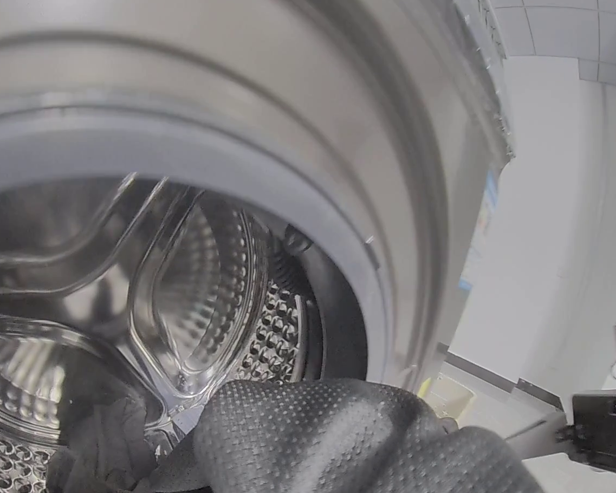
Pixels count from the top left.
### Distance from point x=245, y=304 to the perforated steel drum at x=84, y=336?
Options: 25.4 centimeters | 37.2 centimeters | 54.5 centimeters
25.4 centimeters

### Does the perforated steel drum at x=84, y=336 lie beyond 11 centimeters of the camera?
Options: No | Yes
Yes

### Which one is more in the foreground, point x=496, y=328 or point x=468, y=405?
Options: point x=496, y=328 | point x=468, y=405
point x=468, y=405

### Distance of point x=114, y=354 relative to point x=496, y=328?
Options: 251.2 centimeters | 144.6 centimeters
251.2 centimeters

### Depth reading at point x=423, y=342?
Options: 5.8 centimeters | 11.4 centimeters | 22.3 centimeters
22.3 centimeters

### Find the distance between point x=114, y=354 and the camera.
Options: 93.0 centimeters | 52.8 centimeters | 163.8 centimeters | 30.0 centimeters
30.0 centimeters

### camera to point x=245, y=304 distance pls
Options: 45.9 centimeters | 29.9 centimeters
45.9 centimeters

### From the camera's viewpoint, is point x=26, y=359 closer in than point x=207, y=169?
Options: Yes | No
No

